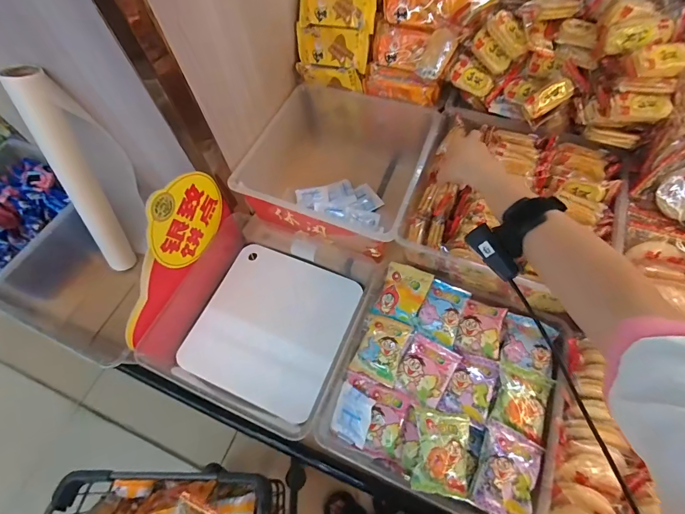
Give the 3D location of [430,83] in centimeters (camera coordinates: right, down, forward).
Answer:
(15.4, -30.1, 60.7)

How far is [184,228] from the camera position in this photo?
0.56m

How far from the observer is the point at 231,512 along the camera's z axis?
60.1cm

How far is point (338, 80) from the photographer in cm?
66.9

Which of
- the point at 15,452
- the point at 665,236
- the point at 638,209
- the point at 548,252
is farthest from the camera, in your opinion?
the point at 15,452

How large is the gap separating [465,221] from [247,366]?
422 millimetres

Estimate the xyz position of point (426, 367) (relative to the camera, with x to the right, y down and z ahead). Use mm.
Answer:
(126, 165, 521)

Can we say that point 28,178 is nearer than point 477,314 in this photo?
No

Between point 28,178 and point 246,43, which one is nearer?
point 246,43

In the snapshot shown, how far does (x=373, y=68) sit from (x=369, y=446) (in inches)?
25.14

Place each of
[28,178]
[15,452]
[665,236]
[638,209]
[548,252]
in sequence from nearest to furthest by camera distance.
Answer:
1. [548,252]
2. [665,236]
3. [638,209]
4. [28,178]
5. [15,452]

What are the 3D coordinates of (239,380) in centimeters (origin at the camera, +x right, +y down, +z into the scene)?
(-17.2, 20.6, 58.2)

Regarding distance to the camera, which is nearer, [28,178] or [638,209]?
[638,209]

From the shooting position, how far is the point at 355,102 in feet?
2.34

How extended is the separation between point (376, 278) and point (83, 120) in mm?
541

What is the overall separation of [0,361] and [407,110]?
5.896ft

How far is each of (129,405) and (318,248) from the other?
1269 millimetres

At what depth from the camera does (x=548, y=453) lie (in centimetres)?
45.6

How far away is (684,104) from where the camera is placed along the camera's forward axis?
0.54m

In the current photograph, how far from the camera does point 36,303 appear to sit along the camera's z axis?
0.69 m

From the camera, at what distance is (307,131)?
2.461 feet

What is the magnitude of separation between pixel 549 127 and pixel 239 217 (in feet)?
1.85

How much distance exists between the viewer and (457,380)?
1.666 feet
